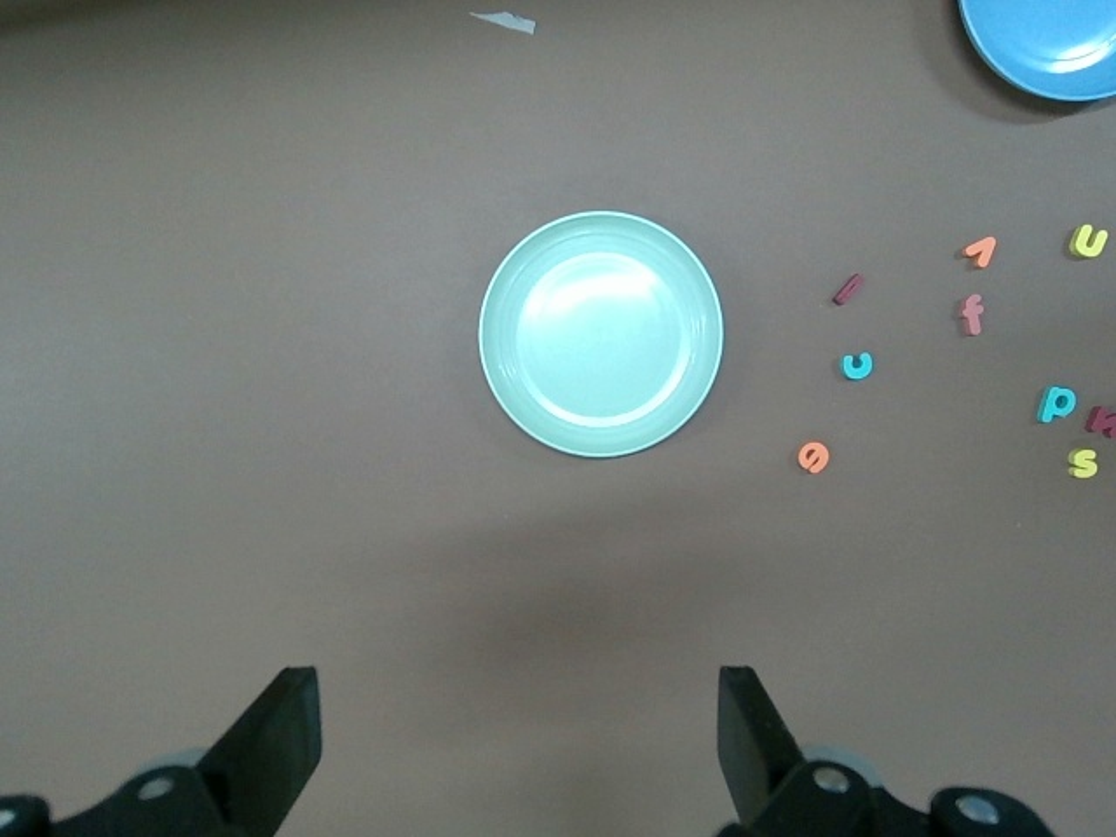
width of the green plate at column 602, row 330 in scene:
7.7 inches
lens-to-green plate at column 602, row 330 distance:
22.2 inches
